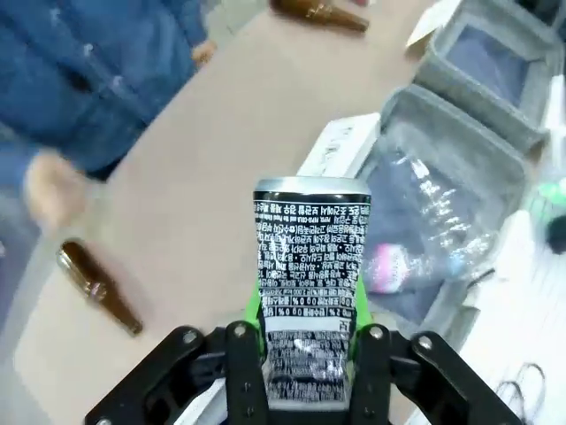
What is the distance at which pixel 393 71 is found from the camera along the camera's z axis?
483 mm

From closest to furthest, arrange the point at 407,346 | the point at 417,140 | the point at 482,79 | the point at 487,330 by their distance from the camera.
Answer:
the point at 407,346, the point at 487,330, the point at 417,140, the point at 482,79

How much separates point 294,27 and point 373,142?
323mm

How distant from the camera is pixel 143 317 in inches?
16.99

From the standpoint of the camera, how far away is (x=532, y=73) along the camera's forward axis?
0.439m

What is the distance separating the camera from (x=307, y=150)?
46.5 cm

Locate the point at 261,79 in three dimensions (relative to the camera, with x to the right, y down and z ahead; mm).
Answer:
(-36, -233, 509)

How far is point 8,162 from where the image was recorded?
0.384 m

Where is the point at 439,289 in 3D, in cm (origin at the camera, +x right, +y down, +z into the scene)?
(20.6, 9.5, 38.3)

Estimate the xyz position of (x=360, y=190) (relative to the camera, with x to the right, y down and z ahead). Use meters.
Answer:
(0.028, -0.009, 0.112)

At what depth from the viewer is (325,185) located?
0.116 m

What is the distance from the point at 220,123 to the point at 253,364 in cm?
45.8

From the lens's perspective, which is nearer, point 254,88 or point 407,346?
point 407,346

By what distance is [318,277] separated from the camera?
118 millimetres

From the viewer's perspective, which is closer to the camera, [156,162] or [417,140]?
[417,140]

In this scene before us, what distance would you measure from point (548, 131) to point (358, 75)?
1.038 ft

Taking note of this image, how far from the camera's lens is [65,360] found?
425mm

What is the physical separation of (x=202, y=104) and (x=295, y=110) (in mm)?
160

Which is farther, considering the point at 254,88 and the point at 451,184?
the point at 254,88

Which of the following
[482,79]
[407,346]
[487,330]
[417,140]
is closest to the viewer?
[407,346]

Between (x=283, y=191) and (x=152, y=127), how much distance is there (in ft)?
1.584

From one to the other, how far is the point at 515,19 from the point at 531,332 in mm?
603

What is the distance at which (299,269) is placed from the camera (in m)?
0.118
